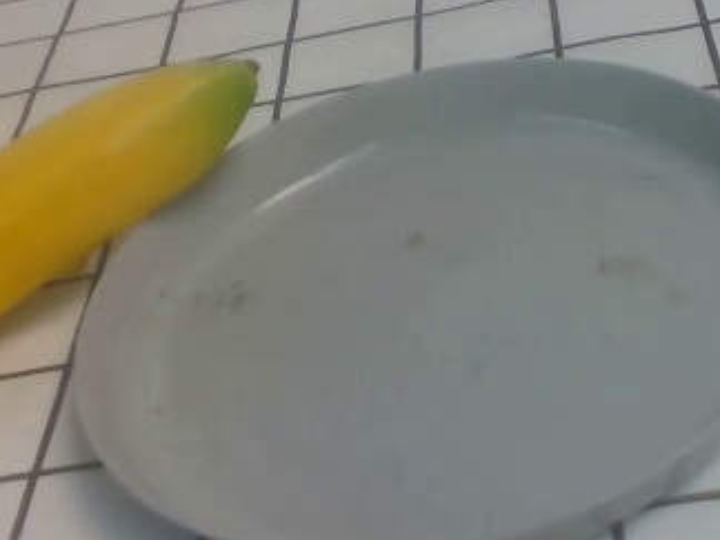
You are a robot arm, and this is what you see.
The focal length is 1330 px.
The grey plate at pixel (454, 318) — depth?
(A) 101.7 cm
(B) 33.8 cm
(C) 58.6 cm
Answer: (B)
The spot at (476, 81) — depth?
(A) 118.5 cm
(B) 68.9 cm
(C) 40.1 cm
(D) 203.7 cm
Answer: (C)
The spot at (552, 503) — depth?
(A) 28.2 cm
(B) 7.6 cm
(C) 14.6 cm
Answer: (A)
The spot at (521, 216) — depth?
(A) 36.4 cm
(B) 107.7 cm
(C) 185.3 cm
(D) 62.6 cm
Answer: (A)
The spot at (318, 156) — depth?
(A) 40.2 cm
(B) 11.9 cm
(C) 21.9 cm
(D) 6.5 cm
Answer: (A)
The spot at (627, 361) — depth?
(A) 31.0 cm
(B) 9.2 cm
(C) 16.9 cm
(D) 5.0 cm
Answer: (A)
